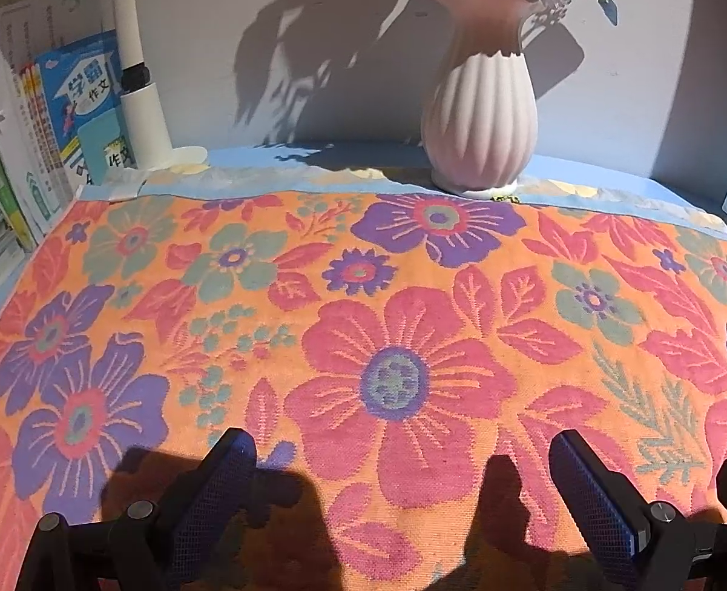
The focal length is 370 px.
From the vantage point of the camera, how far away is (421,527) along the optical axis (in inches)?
4.23

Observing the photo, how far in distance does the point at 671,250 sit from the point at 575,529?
0.238 metres

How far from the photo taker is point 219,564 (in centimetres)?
9.8

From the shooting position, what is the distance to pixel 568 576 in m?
0.085

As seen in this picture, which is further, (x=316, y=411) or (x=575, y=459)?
(x=316, y=411)

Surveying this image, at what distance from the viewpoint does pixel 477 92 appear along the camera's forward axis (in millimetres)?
221

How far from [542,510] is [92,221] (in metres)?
0.386

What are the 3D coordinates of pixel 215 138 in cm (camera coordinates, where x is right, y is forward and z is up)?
(-19.3, 42.2, 20.3)

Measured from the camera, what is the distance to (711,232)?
0.794 feet

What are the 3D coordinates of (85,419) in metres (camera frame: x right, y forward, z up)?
(-0.143, 0.142, -0.058)

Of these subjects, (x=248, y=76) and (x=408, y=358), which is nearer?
(x=408, y=358)

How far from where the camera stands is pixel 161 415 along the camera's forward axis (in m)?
0.145

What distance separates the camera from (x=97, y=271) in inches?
9.25

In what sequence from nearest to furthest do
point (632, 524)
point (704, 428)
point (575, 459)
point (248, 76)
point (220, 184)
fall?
point (632, 524), point (575, 459), point (704, 428), point (220, 184), point (248, 76)

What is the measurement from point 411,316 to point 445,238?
0.073m

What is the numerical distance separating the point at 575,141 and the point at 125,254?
1.508ft

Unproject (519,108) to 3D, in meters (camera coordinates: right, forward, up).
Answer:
(0.106, 0.224, 0.136)

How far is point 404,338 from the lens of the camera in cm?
17.2

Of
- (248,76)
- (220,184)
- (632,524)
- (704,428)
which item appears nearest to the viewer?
(632,524)

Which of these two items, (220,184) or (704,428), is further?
(220,184)

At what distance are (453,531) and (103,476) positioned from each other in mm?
149

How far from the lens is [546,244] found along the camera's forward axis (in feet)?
0.730

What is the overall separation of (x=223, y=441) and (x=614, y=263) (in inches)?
9.68
